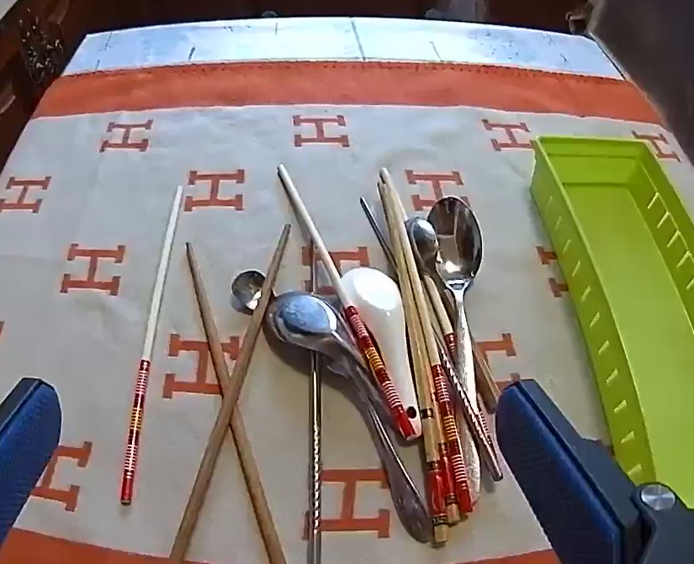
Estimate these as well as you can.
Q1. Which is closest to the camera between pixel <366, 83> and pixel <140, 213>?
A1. pixel <140, 213>

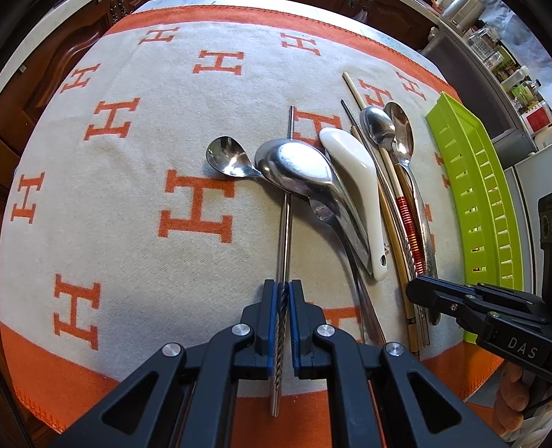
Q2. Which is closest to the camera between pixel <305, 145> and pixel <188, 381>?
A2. pixel <188, 381>

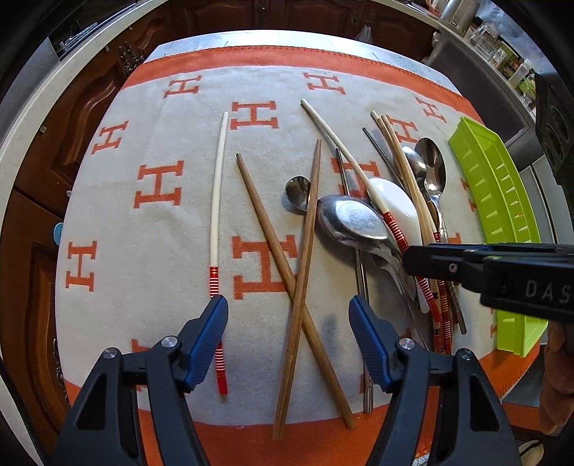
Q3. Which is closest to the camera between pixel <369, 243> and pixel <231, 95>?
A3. pixel <369, 243>

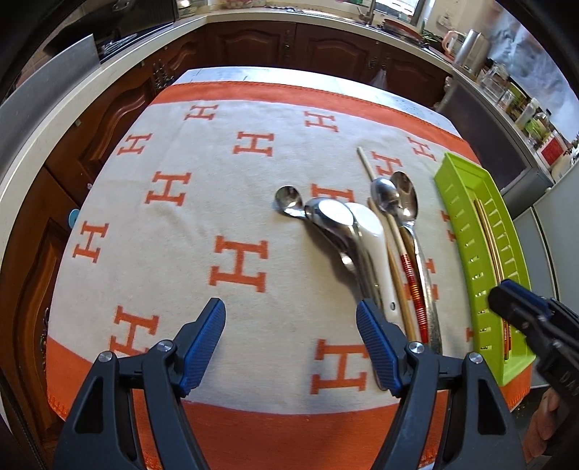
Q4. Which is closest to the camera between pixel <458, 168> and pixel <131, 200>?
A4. pixel <131, 200>

